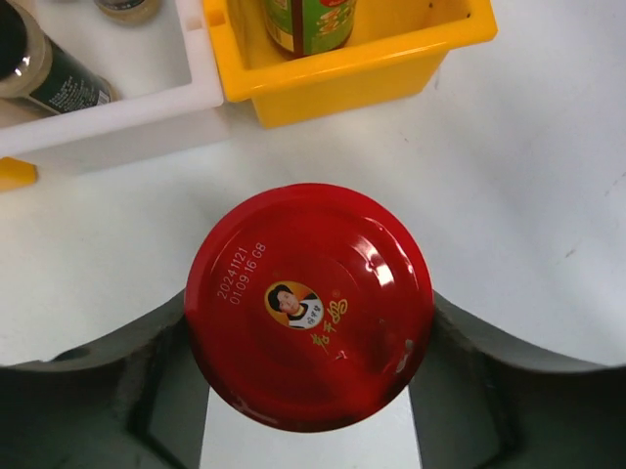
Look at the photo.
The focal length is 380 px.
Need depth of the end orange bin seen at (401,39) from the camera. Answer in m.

0.160 m

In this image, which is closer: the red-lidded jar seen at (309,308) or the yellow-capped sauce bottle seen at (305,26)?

The red-lidded jar

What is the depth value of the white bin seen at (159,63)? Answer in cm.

23.2 cm

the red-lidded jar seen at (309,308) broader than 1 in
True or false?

True

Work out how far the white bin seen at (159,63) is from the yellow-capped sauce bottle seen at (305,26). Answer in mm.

99 mm

